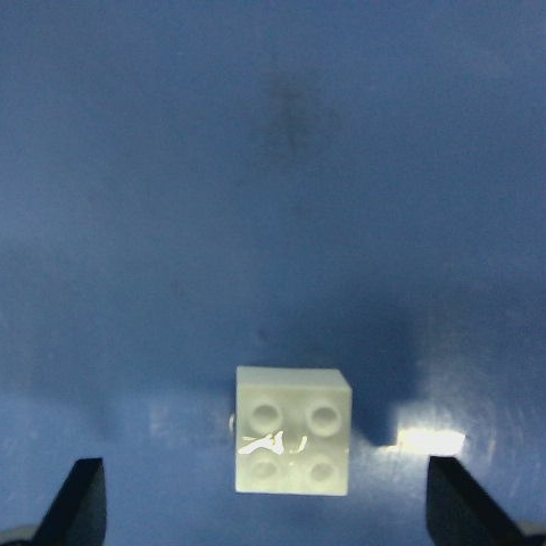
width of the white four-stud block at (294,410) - 3.2 cm
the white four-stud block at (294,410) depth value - 15.2 cm
